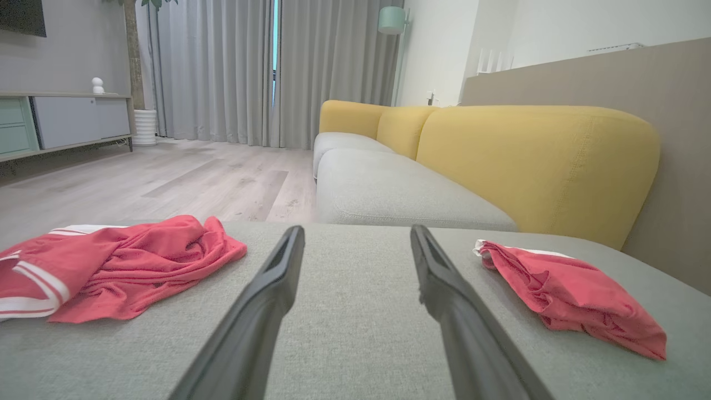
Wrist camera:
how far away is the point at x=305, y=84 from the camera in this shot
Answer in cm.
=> 350.7 cm
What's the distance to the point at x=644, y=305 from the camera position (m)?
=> 0.349 m
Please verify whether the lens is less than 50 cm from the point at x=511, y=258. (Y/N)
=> Y
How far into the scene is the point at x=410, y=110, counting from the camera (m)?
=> 2.013 m
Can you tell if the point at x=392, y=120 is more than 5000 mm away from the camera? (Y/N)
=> N
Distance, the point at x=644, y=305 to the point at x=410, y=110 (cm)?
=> 188.4 cm
